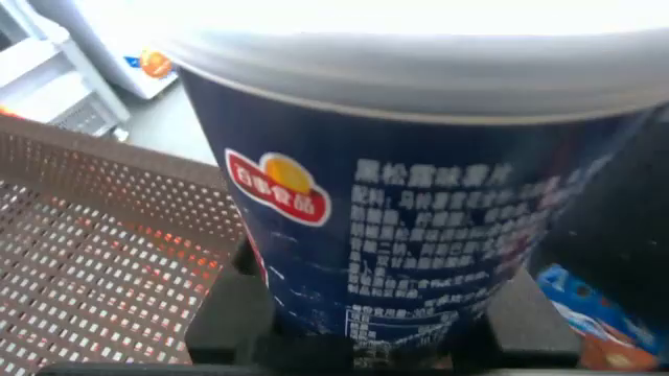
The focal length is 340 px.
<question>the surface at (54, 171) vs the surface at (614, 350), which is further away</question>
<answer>The farther one is the surface at (614, 350).</answer>
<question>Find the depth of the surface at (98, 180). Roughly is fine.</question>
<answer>Roughly 12 inches.</answer>
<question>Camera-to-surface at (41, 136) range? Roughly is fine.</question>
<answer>It's roughly 12 inches from the lens.</answer>
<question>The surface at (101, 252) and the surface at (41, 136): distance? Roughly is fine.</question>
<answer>Close to 5 inches.</answer>
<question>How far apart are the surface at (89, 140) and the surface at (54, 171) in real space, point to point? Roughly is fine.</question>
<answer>Roughly 3 inches in a straight line.</answer>
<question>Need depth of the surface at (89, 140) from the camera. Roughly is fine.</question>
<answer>About 11 inches from the camera.</answer>
